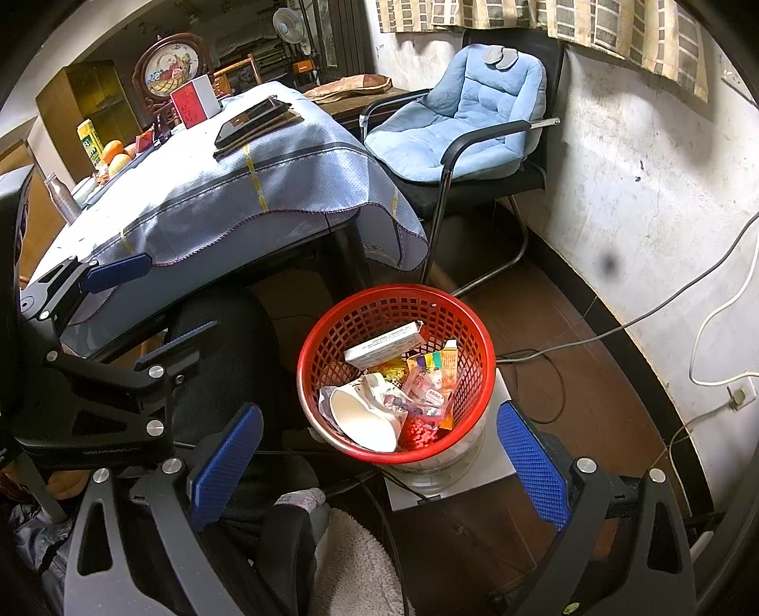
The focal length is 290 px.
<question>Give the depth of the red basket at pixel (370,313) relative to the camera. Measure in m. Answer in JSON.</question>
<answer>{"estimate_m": 0.371}</answer>
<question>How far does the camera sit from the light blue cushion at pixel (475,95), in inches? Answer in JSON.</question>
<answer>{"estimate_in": 27.8}</answer>
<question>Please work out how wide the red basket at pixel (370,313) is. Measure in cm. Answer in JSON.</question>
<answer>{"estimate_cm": 20.4}</answer>
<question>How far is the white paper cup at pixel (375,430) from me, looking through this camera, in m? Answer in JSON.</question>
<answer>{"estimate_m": 0.285}</answer>
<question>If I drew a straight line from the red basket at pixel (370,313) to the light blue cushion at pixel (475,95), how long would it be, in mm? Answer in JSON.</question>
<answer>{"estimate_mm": 874}</answer>
